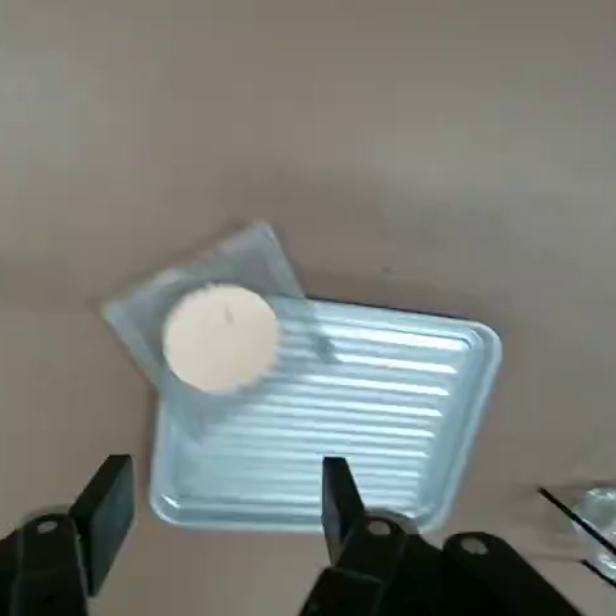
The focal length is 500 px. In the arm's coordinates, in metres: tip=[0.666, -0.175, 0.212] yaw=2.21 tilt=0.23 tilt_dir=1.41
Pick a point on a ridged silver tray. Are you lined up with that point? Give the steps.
Ridged silver tray: at (356, 435)
Going straight down, the gripper lands at: (201, 307)
Offset right in the picture ≈ 0.123 m
Offset up in the picture ≈ -0.119 m
Picture right, in the arm's axes = (cos(yaw), sin(yaw)) = (cos(2.21), sin(2.21)) = (-0.597, 0.803)
Picture up, in the arm's axes = (-sin(yaw), cos(yaw)) = (-0.803, -0.597)
Move = offset right × picture right + offset up × picture up = 0.123 × (-0.597, 0.803) + (-0.119) × (-0.803, -0.597) = (0.022, 0.170) m
Goal = tip + move = (0.666, -0.175) + (0.022, 0.170) = (0.688, -0.005) m
Distance to move = √(0.022² + 0.170²) = 0.171 m
Lined up (within 0.02 m)? 0.171 ≥ 0.02, so no
